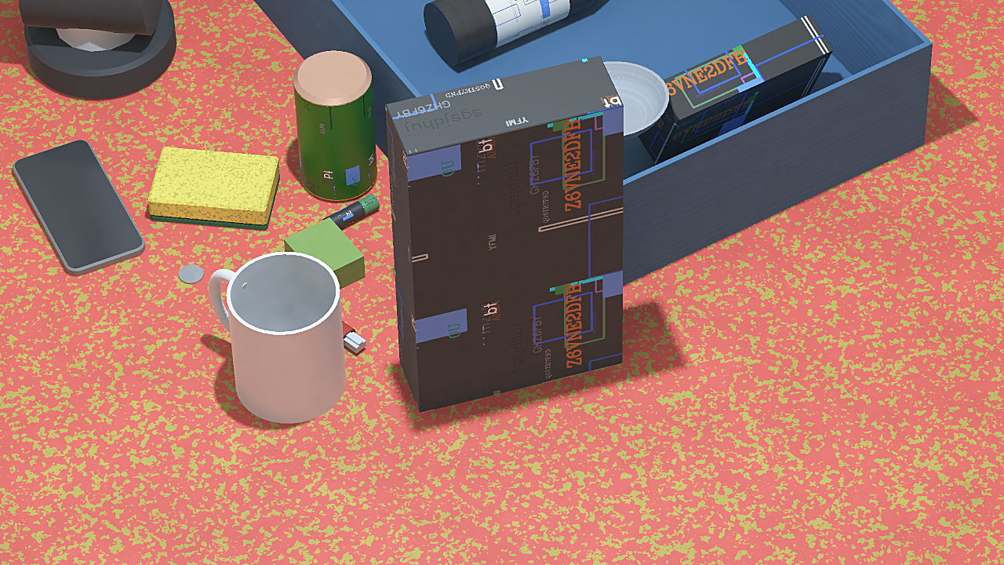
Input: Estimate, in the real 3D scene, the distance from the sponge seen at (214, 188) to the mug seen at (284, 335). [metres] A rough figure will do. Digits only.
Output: 0.3
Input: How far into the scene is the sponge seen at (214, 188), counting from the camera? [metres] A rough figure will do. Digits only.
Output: 3.4
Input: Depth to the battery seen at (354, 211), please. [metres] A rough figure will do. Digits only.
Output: 3.4
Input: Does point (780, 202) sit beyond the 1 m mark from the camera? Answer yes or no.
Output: Yes.
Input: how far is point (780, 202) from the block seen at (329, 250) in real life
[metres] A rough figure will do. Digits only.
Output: 0.4
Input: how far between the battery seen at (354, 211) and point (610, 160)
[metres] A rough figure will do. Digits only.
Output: 0.4
